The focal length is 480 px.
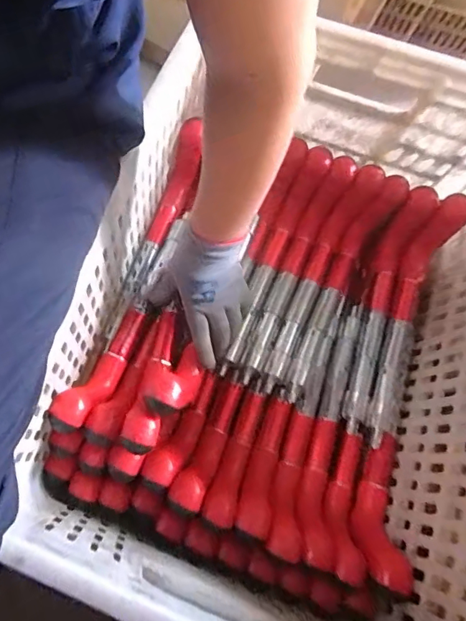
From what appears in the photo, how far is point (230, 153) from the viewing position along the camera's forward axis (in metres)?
0.37

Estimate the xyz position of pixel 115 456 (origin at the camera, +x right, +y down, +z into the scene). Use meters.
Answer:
(-0.130, 0.152, 0.506)

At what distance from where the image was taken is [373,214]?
0.69 m

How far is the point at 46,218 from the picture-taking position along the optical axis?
307mm

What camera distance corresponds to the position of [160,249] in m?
0.64

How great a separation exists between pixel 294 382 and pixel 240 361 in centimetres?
7.1

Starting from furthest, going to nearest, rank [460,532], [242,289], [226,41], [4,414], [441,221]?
[441,221]
[242,289]
[460,532]
[226,41]
[4,414]

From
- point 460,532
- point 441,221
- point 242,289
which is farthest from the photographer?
point 441,221

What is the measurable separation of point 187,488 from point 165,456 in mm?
40

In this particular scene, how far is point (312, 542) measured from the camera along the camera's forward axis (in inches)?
21.63

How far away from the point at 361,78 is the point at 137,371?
439 mm

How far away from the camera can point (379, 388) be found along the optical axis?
650mm

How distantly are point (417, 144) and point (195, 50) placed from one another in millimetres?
326

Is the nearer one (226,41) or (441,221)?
(226,41)

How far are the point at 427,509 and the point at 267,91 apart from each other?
45.8cm

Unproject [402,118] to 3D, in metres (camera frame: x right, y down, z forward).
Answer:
(0.204, -0.245, 0.629)

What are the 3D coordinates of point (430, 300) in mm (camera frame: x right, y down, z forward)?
(255, -18, 709)

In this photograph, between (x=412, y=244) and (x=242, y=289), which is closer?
(x=242, y=289)

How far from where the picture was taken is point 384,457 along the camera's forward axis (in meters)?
0.64

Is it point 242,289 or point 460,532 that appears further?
point 242,289

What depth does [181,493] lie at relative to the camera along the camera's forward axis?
1.667 feet

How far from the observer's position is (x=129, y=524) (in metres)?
0.54

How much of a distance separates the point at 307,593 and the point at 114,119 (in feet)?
1.69
